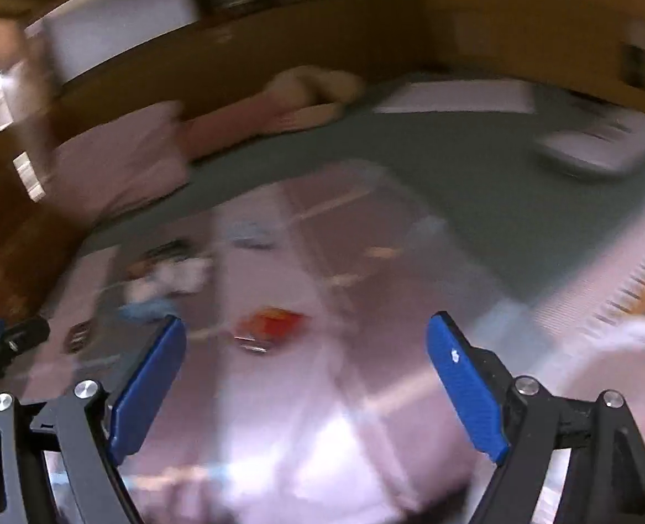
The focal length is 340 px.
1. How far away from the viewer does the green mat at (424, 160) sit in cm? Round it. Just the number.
68
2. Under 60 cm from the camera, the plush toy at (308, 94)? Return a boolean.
False
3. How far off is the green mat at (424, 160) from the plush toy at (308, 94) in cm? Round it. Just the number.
61
